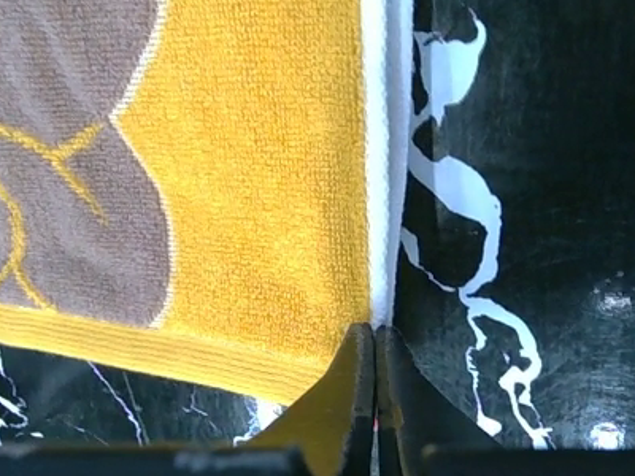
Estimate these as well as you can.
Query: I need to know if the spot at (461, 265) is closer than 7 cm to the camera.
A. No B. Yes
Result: A
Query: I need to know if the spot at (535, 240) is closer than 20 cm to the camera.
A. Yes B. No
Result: A
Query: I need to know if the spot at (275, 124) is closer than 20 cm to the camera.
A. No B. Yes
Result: B
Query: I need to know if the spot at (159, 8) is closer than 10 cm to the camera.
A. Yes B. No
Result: B
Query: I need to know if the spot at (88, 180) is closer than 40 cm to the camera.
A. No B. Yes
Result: B
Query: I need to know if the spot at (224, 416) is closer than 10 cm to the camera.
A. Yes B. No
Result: B
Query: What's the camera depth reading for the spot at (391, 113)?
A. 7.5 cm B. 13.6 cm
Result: B
